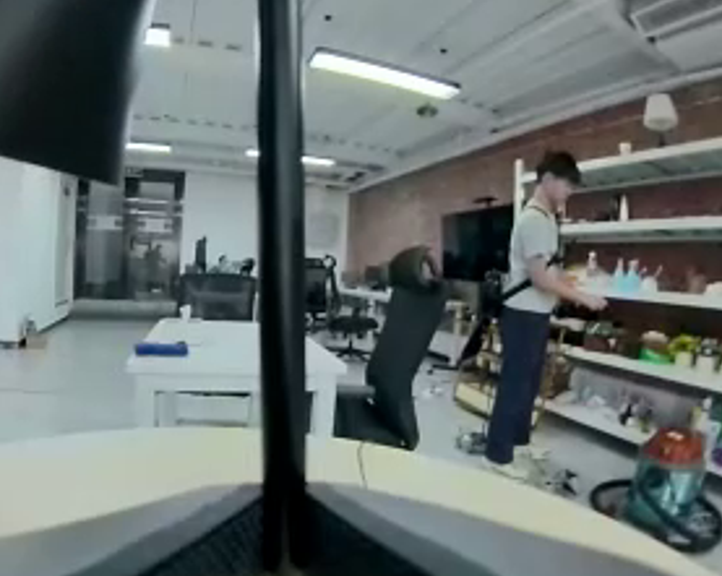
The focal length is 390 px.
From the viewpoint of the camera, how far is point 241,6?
2.28 metres

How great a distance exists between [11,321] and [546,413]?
16.485 feet

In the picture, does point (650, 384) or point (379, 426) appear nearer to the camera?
point (379, 426)

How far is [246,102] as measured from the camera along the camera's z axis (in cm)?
385.2

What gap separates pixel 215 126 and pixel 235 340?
4.00 meters

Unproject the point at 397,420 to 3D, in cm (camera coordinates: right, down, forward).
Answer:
(13.3, 45.8, 132.5)

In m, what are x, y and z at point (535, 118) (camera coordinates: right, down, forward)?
(1.687, -1.587, 3.500)

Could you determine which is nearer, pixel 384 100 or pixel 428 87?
pixel 428 87

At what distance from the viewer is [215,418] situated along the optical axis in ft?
7.42

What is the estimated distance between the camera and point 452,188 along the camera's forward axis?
14.967 ft

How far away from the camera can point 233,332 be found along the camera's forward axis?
147.3 cm

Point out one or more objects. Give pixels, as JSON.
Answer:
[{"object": "thin upright stem", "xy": [280, 267]}]

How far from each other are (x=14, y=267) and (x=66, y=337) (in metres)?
1.17

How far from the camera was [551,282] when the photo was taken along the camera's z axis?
1845 mm

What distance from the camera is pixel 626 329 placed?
2566 millimetres

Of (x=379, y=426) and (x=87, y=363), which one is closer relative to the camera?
(x=379, y=426)

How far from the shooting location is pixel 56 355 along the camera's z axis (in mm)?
3123

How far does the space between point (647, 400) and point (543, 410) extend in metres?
0.73
